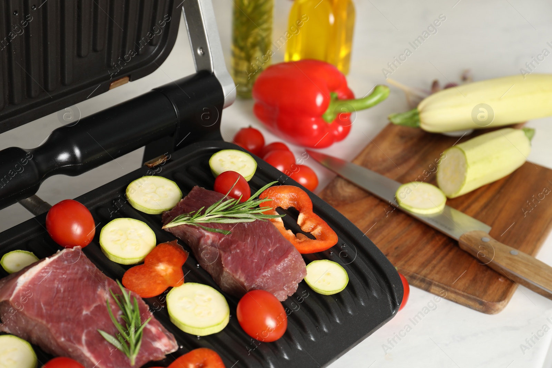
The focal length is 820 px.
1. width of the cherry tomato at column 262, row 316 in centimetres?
2.9 cm
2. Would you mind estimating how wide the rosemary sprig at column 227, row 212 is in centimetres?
2.6 cm
